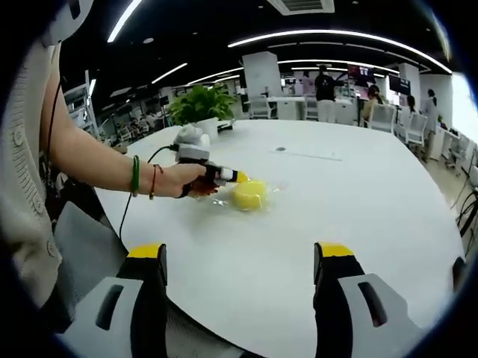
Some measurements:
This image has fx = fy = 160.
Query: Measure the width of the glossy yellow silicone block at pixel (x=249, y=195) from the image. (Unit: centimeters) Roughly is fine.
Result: 8 centimeters.
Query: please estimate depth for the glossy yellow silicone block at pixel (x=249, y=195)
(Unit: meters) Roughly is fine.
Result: 0.34 meters.
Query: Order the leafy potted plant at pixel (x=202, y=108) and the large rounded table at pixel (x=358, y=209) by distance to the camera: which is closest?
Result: The large rounded table.
